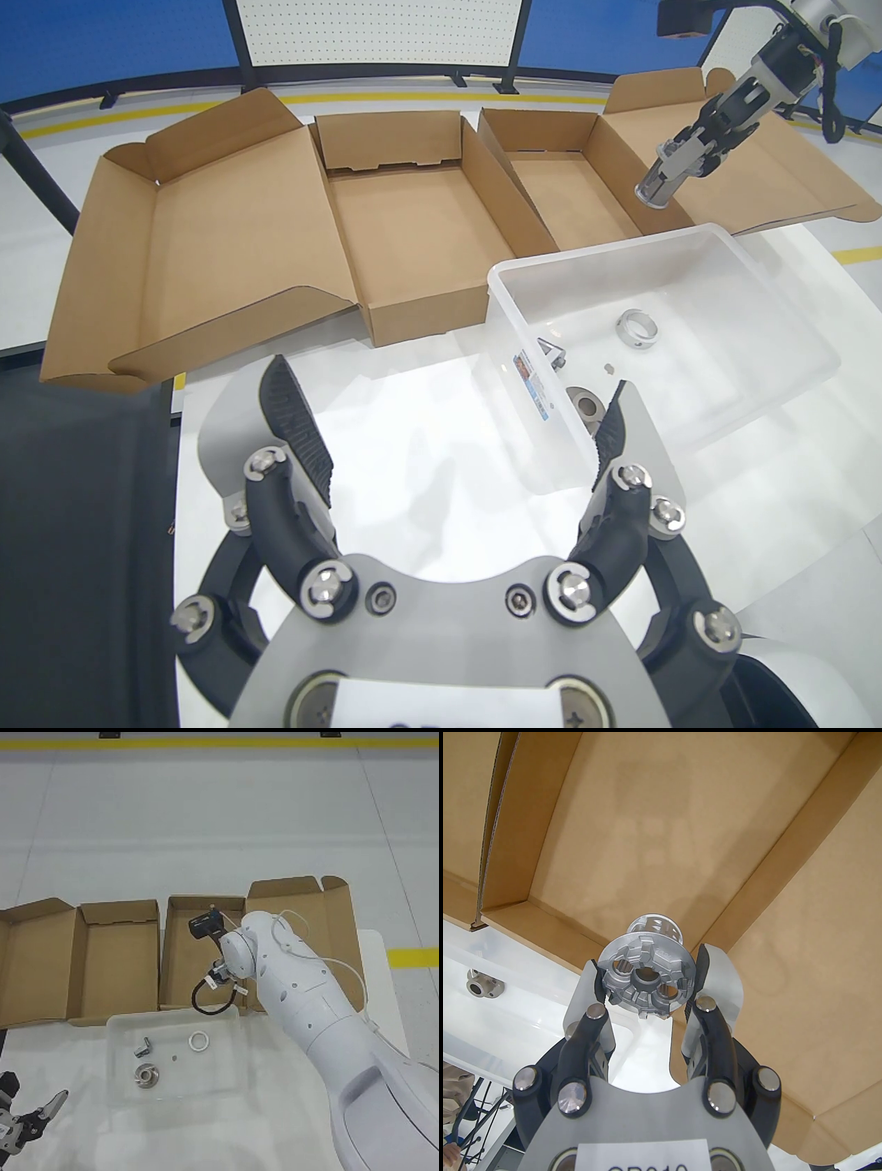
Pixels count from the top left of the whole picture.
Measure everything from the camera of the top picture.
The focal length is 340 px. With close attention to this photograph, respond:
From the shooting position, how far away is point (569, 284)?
14.01 inches

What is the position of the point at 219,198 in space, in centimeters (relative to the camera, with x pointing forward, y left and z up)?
(38.1, 26.3, 19.6)

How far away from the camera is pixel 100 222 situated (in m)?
0.326

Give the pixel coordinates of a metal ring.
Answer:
(637,327)

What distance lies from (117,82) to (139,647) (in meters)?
2.055

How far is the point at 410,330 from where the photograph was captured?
34.1 cm

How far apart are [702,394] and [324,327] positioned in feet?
1.369

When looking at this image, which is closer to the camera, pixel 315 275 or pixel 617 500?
pixel 617 500

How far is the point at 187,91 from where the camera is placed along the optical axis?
1.313 m

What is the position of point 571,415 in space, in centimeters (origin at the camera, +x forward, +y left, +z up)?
(22.9, -8.9, -3.5)

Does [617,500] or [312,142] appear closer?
[617,500]

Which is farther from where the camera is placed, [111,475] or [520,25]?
[520,25]

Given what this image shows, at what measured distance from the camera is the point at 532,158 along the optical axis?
1.796 ft

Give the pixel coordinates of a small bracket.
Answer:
(552, 352)

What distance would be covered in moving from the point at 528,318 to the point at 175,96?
185.8 centimetres

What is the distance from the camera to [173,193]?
0.403 m

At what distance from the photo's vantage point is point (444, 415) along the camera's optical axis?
12.46 inches

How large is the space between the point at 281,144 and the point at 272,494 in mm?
477

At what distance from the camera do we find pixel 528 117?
507 millimetres

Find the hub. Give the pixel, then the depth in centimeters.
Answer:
(653,190), 37.6 centimeters
